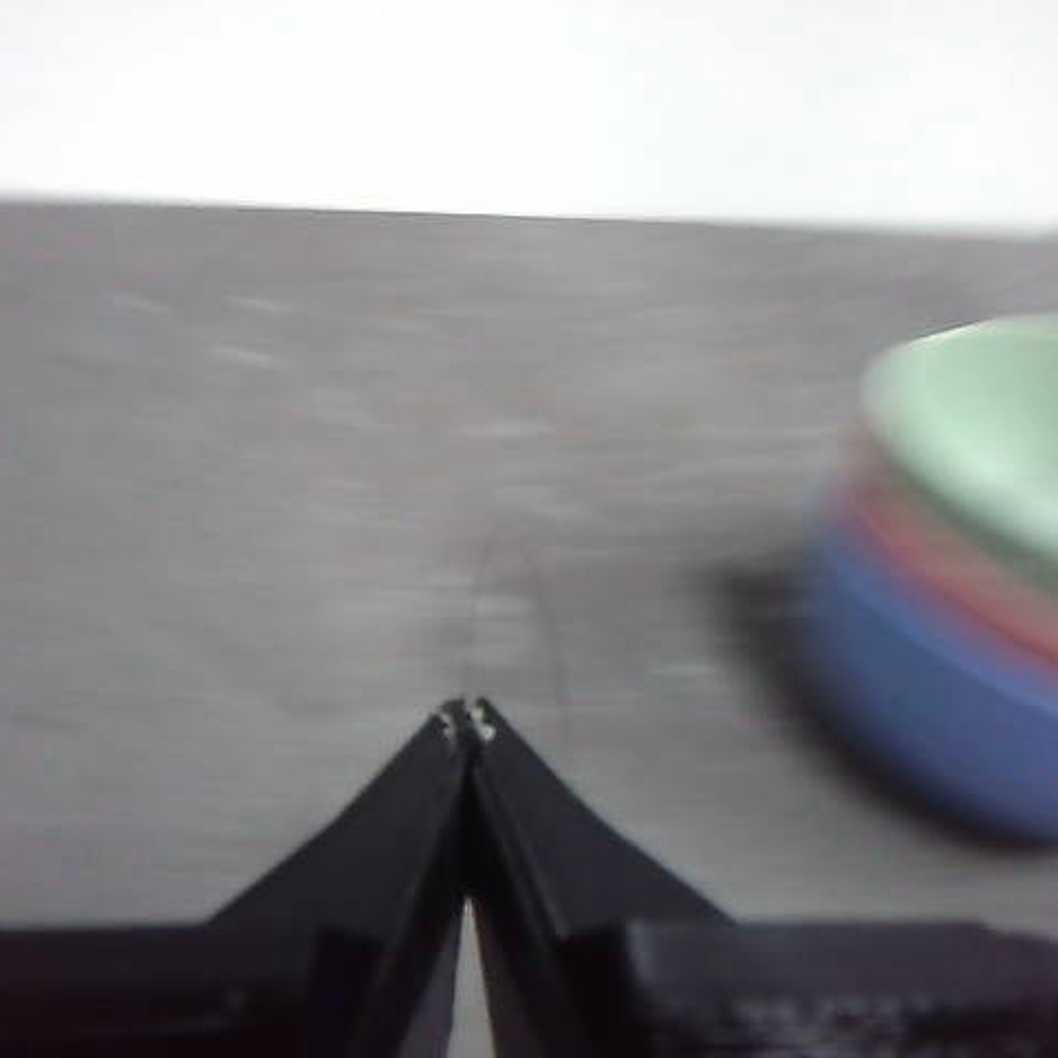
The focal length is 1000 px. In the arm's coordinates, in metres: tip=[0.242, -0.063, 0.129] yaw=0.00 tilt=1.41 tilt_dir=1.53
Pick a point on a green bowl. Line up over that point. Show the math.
Green bowl: at (1034, 437)
Spot straight below the gripper: below the picture
Error right in the picture ≈ 0.202 m
Error up in the picture ≈ 0.213 m
Picture right, in the arm's axes = (cos(yaw), sin(yaw)) = (cos(0.00), sin(0.00)) = (1.000, 0.000)
Picture up, in the arm's axes = (-sin(yaw), cos(yaw)) = (0.000, 1.000)
Move = error right × picture right + error up × picture up = 0.202 × (1.000, 0.000) + 0.213 × (0.000, 1.000) = (0.202, 0.213) m
Goal = tip + move = (0.242, -0.063) + (0.202, 0.213) = (0.444, 0.150) m
Distance to move = √(0.202² + 0.213²) = 0.294 m
Lined up to begin with (within 0.02 m)? 0.294 ≥ 0.02, so no
